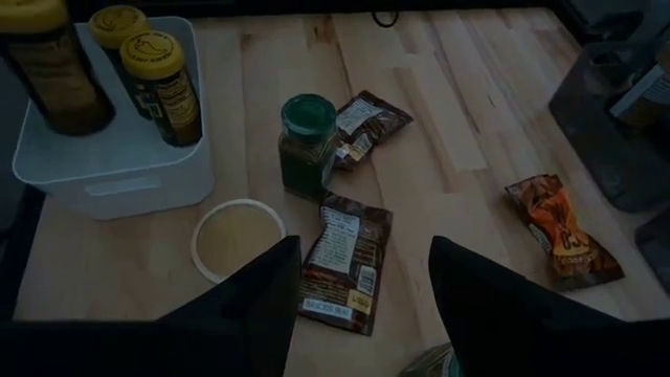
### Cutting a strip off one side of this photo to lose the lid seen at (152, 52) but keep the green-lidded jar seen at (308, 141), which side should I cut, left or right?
left

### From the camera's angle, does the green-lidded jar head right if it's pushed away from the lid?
yes

